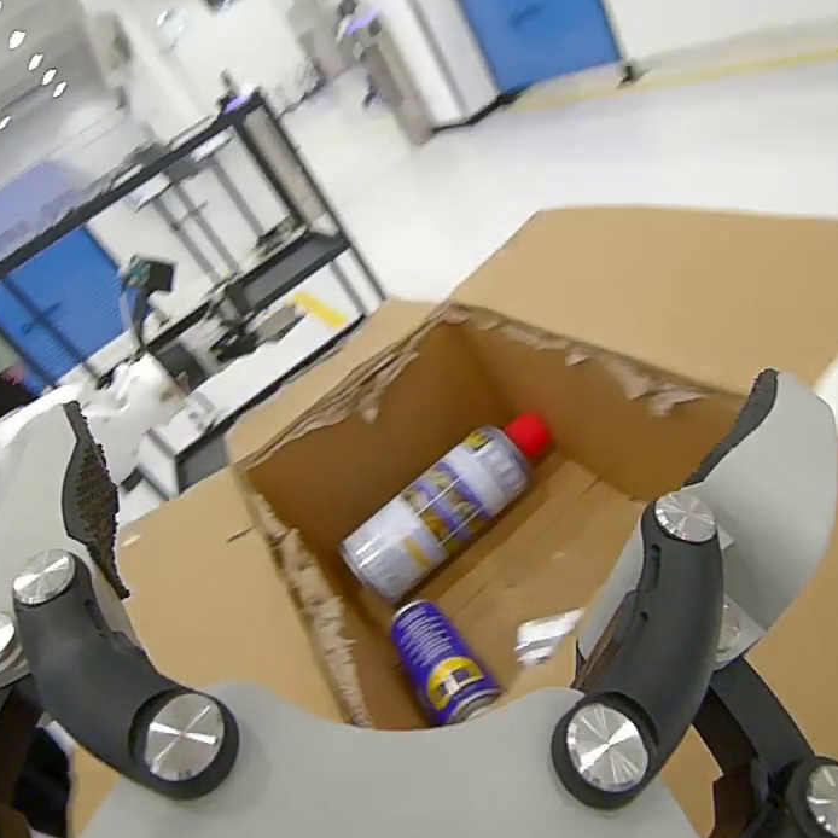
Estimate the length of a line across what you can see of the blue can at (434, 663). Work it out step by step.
True span ≈ 4.4 cm
Edge pixels: (409, 682), (465, 641)
Span in the image = √((465 − 409)² + (682 − 641)²) = 69 px
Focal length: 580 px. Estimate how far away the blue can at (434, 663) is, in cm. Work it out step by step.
Depth = focal length × true span ÷ span in the image = 580 × 4.4 ÷ 69 = 37.0 cm
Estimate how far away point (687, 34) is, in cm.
309.1
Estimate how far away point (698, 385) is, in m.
0.286
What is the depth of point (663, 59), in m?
3.443
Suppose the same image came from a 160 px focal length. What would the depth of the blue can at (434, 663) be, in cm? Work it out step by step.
Depth = focal length × true span ÷ span in the image = 160 × 4.4 ÷ 69 = 10.2 cm
